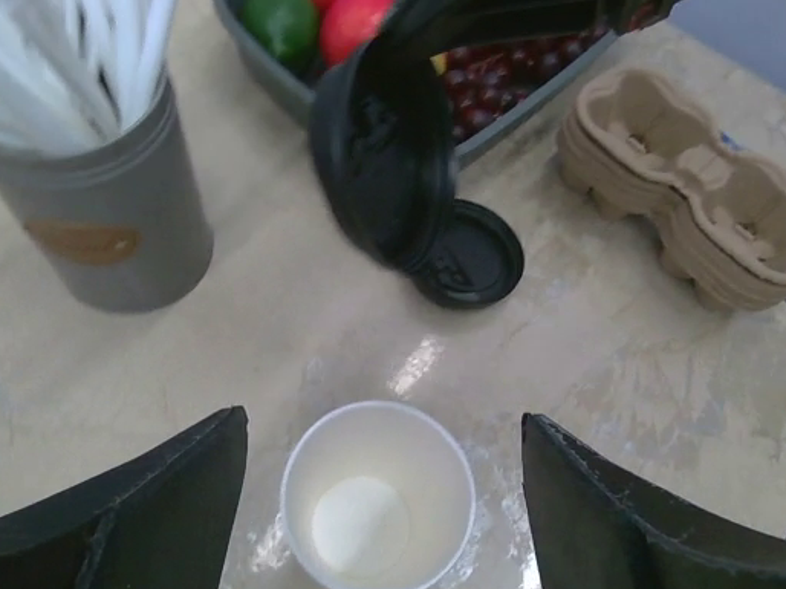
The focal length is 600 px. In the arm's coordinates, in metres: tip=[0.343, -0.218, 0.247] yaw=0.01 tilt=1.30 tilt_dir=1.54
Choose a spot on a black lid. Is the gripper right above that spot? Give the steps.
Black lid: at (383, 150)
Going straight down, the gripper lands at: (347, 543)
Error right in the image ≈ 0.002 m
Error up in the image ≈ 0.131 m
Image right, in the arm's axes = (cos(yaw), sin(yaw)) = (cos(0.01), sin(0.01)) = (1.000, 0.010)
Image up, in the arm's axes = (-sin(yaw), cos(yaw)) = (-0.010, 1.000)
Move = error right × image right + error up × image up = 0.002 × (1.000, 0.010) + 0.131 × (-0.010, 1.000) = (0.001, 0.131) m
New position = tip + move = (0.343, -0.218) + (0.001, 0.131) = (0.344, -0.087) m
Length of the move = √(0.001² + 0.131²) = 0.131 m
Lined up (within 0.02 m)? 0.131 ≥ 0.02, so no
